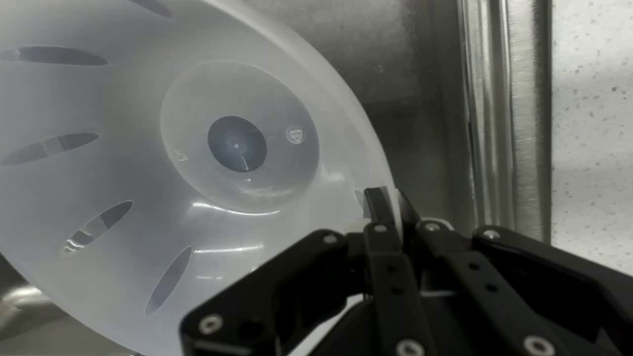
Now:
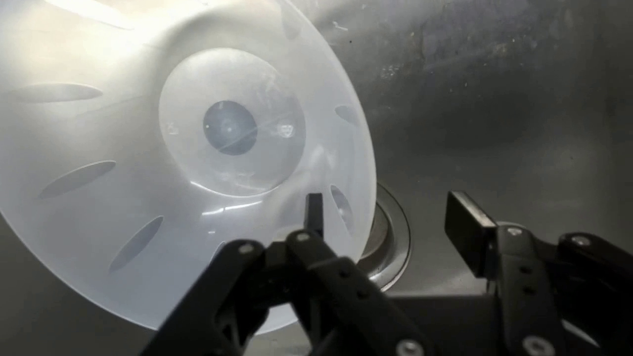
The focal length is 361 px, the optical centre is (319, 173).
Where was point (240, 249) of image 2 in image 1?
on the gripper
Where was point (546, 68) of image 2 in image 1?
[427, 114]
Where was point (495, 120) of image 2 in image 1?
[401, 137]
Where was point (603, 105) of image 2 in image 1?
[452, 136]
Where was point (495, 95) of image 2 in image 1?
[402, 124]
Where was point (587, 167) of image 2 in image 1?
[445, 167]
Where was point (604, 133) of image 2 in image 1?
[452, 150]
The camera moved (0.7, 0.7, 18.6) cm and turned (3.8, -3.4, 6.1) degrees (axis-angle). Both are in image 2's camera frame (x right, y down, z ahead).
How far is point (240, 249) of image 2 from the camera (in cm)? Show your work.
Same point in image 1: it moves with the camera, so can't triangulate
Depth ≈ 11.4 cm
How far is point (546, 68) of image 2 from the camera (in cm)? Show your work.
Same point in image 1: (427, 114)
Lens distortion: small
Without the rotation = (427, 114) rotated by (-3.8, 3.4, -6.1) degrees = (444, 125)
Shift in x = 444 - 546 = -102 px
Pixels from centre = 444 - 319 = 125 px
Depth = (focal length × move right - pixels from centre × move ahead) / shift = (361 × 0.7 - 125 × 18.6) / (-102) = (252.7 - 2325) / (-102) = -2072.3 / (-102) = 20.3 cm
